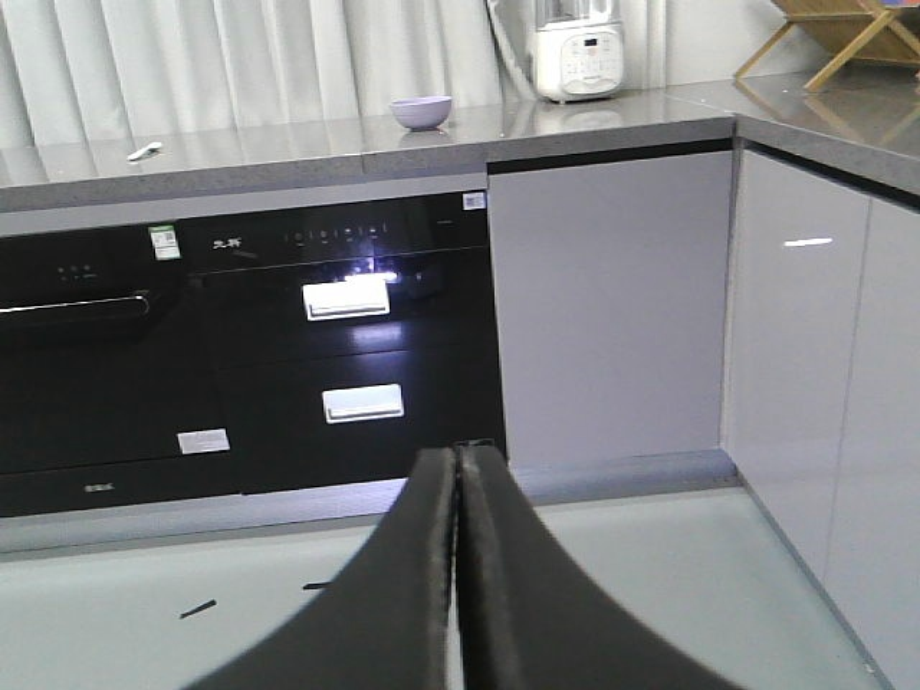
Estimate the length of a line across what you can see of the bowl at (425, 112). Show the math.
Physical span: about 11.6 cm
Edges: (393, 112), (449, 112)
Span in pixels = 449 - 393 = 56 px
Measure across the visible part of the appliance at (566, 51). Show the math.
Physical span: about 22.8 cm
Edges: (531, 51), (623, 51)
Span in pixels = 623 - 531 = 92 px
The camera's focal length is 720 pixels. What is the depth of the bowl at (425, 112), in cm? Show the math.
Depth = focal length * physical span / span in pixels = 720 * 11.6 / 56 = 149.1 cm
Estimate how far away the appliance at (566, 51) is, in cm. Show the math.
Depth = focal length * physical span / span in pixels = 720 * 22.8 / 92 = 178.4 cm
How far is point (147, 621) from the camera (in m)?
1.406
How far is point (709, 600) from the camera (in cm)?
130.7
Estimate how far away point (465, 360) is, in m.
1.477
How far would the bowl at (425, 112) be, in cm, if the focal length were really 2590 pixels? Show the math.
Depth = focal length * physical span / span in pixels = 2590 * 11.6 / 56 = 536.5 cm
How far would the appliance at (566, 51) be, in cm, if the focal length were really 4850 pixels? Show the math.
Depth = focal length * physical span / span in pixels = 4850 * 22.8 / 92 = 1202.0 cm
